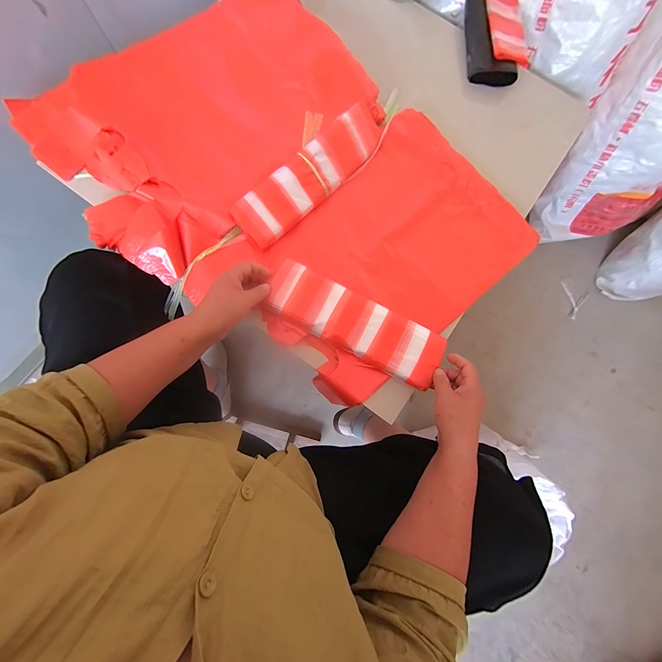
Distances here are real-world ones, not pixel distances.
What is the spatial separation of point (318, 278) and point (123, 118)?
0.430 metres

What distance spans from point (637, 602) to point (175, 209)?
143.6cm

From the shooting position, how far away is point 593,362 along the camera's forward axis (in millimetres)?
927

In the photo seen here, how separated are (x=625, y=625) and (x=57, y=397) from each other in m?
1.334

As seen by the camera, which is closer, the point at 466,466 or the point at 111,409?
the point at 111,409

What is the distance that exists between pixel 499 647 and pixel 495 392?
0.661m

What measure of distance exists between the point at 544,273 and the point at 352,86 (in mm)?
872

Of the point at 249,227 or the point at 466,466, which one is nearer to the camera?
the point at 466,466

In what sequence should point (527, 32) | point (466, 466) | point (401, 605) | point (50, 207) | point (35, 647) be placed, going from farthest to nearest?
1. point (50, 207)
2. point (527, 32)
3. point (466, 466)
4. point (401, 605)
5. point (35, 647)

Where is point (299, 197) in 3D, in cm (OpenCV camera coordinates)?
(-5.4, -23.1, 50.0)

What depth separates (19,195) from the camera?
636 millimetres

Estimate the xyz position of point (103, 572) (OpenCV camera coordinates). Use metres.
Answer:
(-0.146, 0.155, 0.185)

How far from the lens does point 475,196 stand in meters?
0.535

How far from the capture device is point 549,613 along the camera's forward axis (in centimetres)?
77.4

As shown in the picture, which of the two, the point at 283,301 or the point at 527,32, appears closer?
the point at 283,301

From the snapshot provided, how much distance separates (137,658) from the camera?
6.81 inches

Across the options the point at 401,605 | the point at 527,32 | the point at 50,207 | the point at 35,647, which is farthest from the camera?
the point at 50,207

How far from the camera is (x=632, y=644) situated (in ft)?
2.404

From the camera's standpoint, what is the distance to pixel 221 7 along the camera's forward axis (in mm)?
521

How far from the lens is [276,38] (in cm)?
50.8

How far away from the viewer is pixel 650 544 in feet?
2.698

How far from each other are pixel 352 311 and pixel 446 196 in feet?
0.948

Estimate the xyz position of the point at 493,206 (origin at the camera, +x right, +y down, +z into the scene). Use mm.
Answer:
(301, -231, 533)
